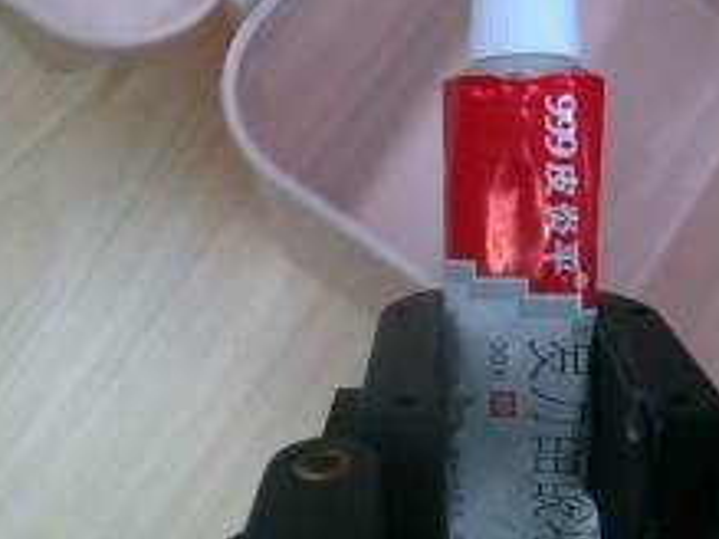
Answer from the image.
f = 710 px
Q: Which is closer to the camera if you compare the surface at (405, 96) and the surface at (83, 47)? Answer in a sentence.
A: Of the surface at (83, 47) and the surface at (405, 96), the one nearer the lens is the surface at (83, 47).
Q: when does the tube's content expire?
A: Can't tell from this photo.
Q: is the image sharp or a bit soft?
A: A bit soft and grainy.
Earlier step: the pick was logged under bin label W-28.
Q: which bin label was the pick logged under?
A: It was logged under bin label W-28.
Q: What's the camera's distance to the surface at (54, 481)? Round it. Answer in a sentence.
A: The distance from the camera to the surface at (54, 481) is 26 centimetres.
Q: In this picture, how far from the camera is the flat-crimped tube at pixel (517, 208)? Round it. Answer in a sentence.
A: The flat-crimped tube at pixel (517, 208) lies at roughly 9 centimetres from the camera.
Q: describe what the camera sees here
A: A black gripper holds a red and silver tube with a white cap in front of a pink container on a light wood-grain surface.
